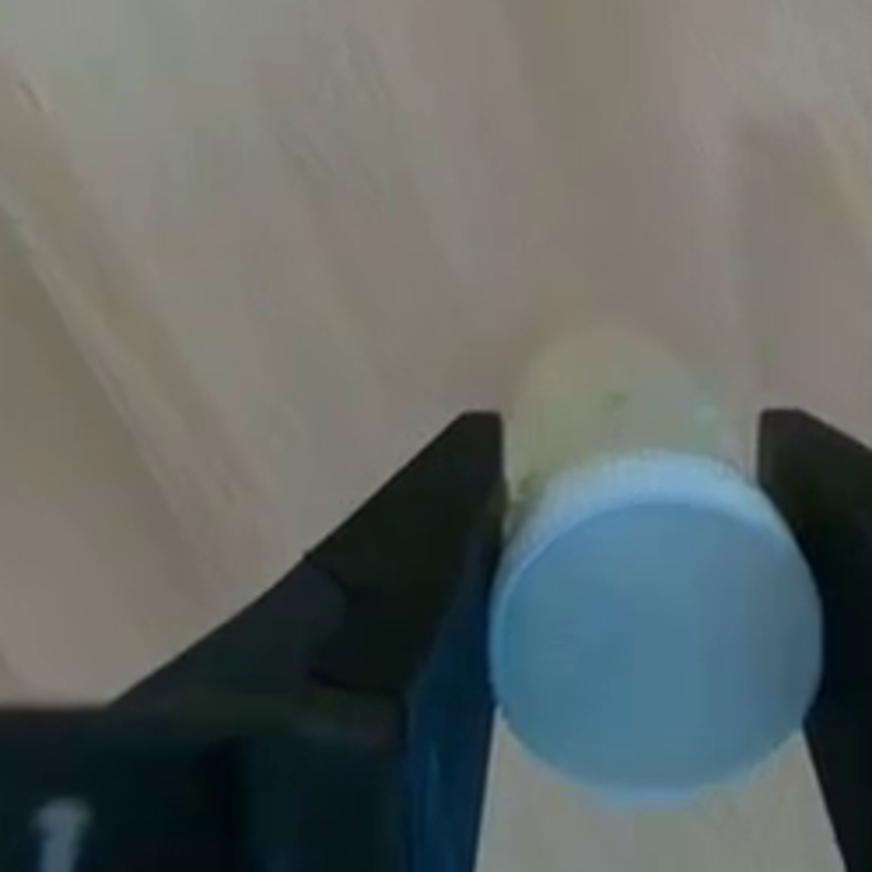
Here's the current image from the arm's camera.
Imagine wiping the image blank with a sideways stroke beginning at the left border. Does the white cap at [656, 621] vanish ahead of the centre point?
=> No
Pulling the white cap at [656, 621] toward the side edge of the photo it's farthest from: left or right?
=> Left
